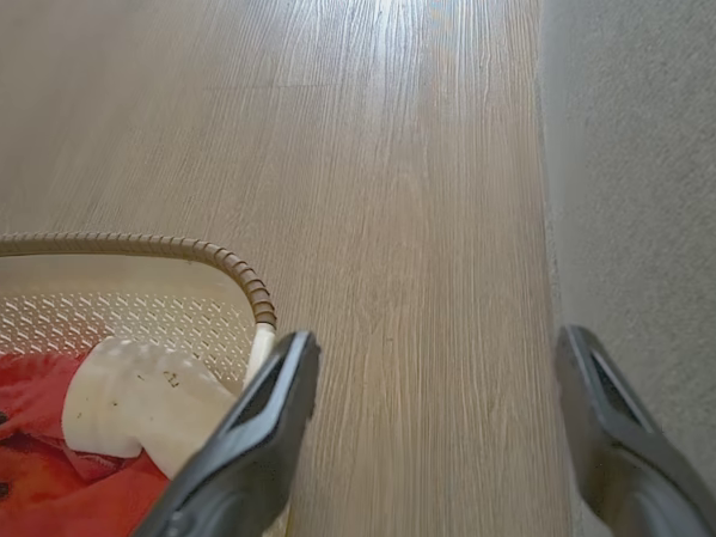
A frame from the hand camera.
1. how far away is the point at column 675, row 93 from the camera in this shot
6.9 inches
2. From this vantage point, how far off is the point at column 441, row 465?
15.7 inches
3. Is the point at column 699, row 307 out past 9 inches from the camera? Yes or no?
no
4. Answer this for the image: the point at column 120, row 373 closer to the camera than the point at column 423, row 291? Yes or no?
yes
5. how far the point at column 423, row 291 from the point at column 675, row 93
12.2 inches
6. nearer the camera? the point at column 386, row 66 or the point at column 126, row 328
the point at column 126, row 328
